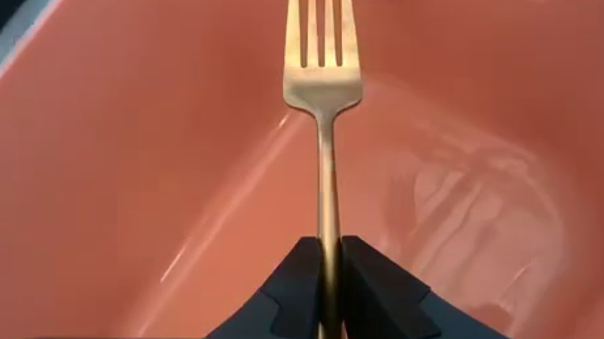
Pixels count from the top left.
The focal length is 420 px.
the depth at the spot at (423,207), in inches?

About 7.2 in from the camera.

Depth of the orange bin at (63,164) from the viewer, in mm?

Maybe 142 mm.

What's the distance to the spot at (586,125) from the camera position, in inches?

The spot at (586,125) sits about 5.8 in away.

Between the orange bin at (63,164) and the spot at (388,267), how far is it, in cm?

About 11.7 cm apart.

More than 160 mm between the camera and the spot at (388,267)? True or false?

False.

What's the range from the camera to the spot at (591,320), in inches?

Roughly 5.7 in.

